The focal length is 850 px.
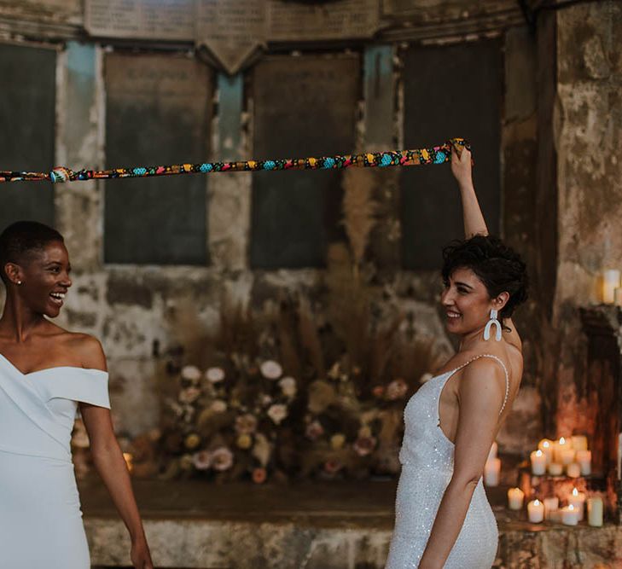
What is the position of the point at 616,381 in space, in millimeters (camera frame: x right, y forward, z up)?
(1531, 4242, -487)

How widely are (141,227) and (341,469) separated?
7.65ft

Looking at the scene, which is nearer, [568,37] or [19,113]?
[568,37]

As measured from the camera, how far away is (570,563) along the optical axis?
13.2 ft

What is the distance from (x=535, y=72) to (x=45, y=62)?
11.1ft

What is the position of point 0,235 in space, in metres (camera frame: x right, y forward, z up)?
(-0.90, 2.44, 0.14)

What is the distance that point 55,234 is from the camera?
240cm

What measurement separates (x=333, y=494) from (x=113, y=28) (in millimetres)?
3599

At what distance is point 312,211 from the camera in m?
6.19

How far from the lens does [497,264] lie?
7.13 feet

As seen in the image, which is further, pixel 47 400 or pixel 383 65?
pixel 383 65

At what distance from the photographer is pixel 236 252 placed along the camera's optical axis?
621 centimetres

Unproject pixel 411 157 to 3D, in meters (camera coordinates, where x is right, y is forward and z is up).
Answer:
(0.30, 2.56, 0.38)

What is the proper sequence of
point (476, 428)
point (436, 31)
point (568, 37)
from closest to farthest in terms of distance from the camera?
point (476, 428)
point (568, 37)
point (436, 31)

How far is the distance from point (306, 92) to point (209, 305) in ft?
5.65

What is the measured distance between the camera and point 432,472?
2.20 m

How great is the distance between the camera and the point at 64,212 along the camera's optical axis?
6070 mm

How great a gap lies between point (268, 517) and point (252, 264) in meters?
2.35

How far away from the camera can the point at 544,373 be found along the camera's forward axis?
516 centimetres

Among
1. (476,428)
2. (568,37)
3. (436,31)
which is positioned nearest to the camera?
(476,428)

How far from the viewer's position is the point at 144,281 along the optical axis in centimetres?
615

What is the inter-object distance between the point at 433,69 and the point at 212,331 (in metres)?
2.42

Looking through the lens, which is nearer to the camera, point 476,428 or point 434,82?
point 476,428
